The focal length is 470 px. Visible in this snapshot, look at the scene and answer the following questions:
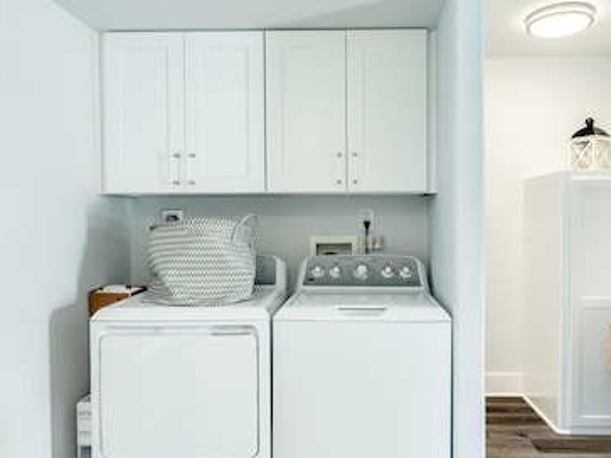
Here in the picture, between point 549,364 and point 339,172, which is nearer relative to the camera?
point 339,172

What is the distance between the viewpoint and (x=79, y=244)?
2234 millimetres

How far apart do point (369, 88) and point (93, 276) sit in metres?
1.59

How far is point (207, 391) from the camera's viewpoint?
1.80 meters

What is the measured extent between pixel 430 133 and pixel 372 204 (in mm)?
556

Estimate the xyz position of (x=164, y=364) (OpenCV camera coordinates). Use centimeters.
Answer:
(-52, 51, 182)

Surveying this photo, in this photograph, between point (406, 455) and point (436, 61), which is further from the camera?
point (436, 61)

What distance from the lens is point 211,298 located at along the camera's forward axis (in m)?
1.94

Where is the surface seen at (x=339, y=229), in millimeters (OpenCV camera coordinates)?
(205, 4, 2639)

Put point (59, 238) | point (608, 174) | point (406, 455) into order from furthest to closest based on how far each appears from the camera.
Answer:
1. point (608, 174)
2. point (59, 238)
3. point (406, 455)

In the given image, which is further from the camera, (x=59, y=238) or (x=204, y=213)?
(x=204, y=213)

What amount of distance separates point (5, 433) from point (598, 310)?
2878 mm

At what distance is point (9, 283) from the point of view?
1.79 metres

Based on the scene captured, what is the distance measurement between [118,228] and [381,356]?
160 cm

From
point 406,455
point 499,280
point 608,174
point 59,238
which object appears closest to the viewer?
point 406,455

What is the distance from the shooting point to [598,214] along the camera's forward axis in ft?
8.38

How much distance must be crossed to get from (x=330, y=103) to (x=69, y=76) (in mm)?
1148

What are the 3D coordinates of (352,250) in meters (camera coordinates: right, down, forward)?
(0.28, 0.12, 2.62)

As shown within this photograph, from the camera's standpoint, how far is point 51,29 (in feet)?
6.65

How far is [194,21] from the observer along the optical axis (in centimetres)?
220

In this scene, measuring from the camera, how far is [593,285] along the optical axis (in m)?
2.57

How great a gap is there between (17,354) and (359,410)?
1262mm

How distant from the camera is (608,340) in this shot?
2.53 m
